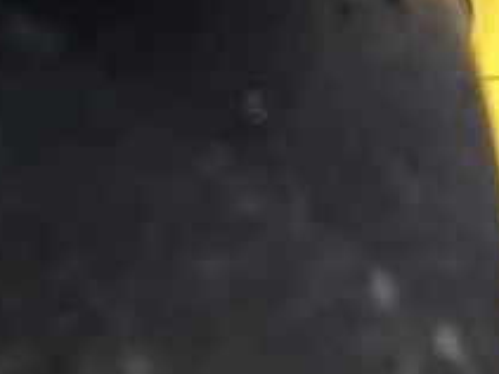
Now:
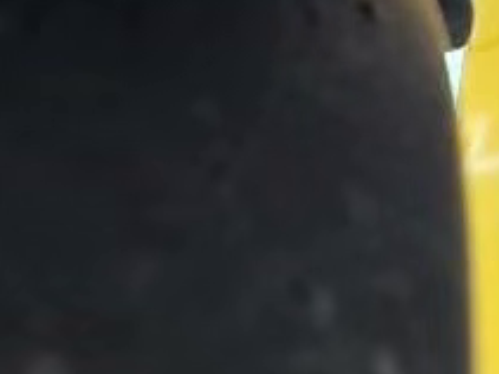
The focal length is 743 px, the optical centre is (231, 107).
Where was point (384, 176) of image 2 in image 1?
on the gripper
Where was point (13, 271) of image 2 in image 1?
on the gripper
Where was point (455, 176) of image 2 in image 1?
on the gripper
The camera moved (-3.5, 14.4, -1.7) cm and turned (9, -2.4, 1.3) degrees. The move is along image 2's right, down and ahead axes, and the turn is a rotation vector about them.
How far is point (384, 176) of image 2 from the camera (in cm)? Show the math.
In image 1: it moves with the camera, so can't triangulate
Depth by eye ≈ 5.8 cm
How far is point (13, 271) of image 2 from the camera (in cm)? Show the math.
In image 1: it moves with the camera, so can't triangulate
Depth by eye ≈ 4.4 cm
